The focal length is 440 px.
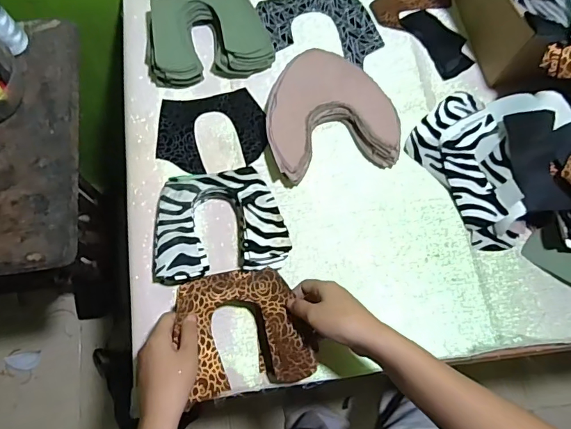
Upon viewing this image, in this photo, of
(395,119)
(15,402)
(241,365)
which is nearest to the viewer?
(241,365)

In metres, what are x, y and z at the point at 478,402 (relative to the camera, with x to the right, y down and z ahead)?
(0.161, 0.158, 0.371)

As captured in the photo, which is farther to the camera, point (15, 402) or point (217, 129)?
point (15, 402)

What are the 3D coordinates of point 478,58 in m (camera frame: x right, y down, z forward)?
(0.277, -0.224, 0.639)

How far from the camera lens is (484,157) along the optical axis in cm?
56.5

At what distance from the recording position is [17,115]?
0.62 meters

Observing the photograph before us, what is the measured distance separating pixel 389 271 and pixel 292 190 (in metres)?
0.16

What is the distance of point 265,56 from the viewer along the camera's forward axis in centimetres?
61.4

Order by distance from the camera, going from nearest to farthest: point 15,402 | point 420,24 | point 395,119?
point 395,119
point 420,24
point 15,402

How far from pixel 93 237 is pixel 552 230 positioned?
3.393ft

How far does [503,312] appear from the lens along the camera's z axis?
0.54 meters

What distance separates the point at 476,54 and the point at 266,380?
1.755ft

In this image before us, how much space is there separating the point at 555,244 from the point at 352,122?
297mm

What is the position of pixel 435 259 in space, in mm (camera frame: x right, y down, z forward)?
(191, 57, 563)

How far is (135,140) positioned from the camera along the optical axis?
1.927 feet

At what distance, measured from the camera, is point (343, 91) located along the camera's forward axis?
1.964 feet

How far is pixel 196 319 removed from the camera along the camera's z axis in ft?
1.61

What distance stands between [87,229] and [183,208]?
2.393 ft

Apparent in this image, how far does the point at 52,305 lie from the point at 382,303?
104.4cm

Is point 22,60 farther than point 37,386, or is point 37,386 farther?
point 37,386

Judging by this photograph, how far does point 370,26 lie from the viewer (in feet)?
2.15

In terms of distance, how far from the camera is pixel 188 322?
18.83 inches

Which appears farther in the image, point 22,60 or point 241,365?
point 22,60
